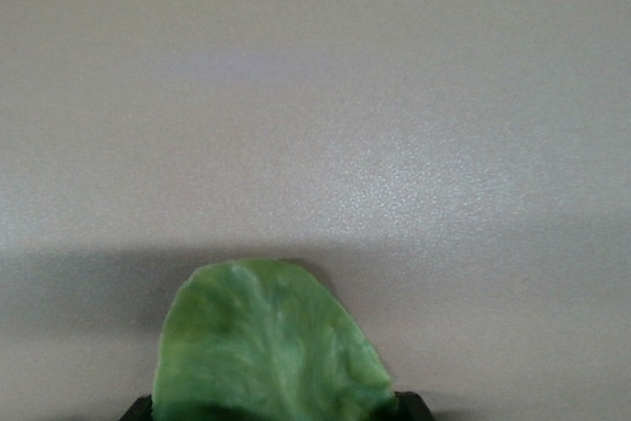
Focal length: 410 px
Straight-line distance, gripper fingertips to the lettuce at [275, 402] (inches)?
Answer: about 1.6in
